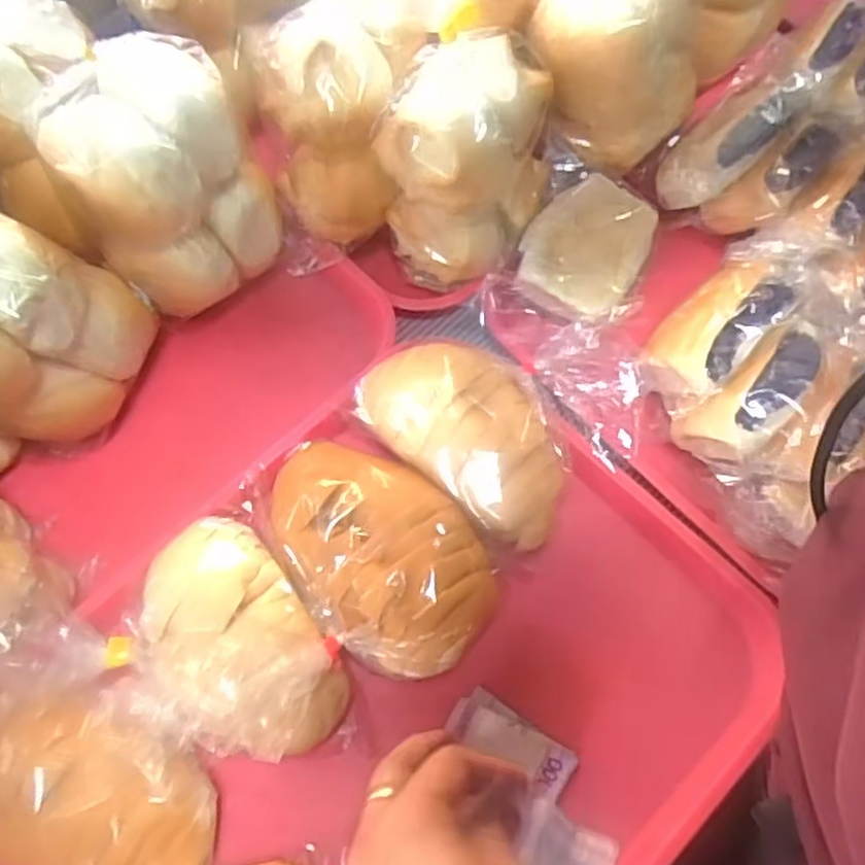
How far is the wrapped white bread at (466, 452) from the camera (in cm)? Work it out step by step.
Edge pixels: (363, 375), (550, 531)
Actual size: about 14.0 cm
Size in pixels = sqrt((550 - 363)^2 + (531 - 375)^2) = 244 px
Focal length: about 730 px
Distance = focal length * actual size / size in pixels = 730 * 14.0 / 244 = 41.9 cm
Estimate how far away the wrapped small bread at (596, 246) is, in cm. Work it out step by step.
Edge pixels: (623, 188), (547, 309)
Actual size: about 9.5 cm
Size in pixels = sqrt((623 - 547)^2 + (309 - 188)^2) = 143 px
Distance = focal length * actual size / size in pixels = 730 * 9.5 / 143 = 48.5 cm
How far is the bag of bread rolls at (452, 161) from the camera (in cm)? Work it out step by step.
Edge pixels: (463, 34), (463, 282)
Actual size: about 15.8 cm
Size in pixels = 282 - 34 = 248 px
Distance = focal length * actual size / size in pixels = 730 * 15.8 / 248 = 46.5 cm
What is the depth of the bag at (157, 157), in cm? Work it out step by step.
Edge pixels: (92, 48), (237, 289)
Actual size: about 17.3 cm
Size in pixels = sqrt((237 - 92)^2 + (289 - 48)^2) = 281 px
Distance = focal length * actual size / size in pixels = 730 * 17.3 / 281 = 44.9 cm
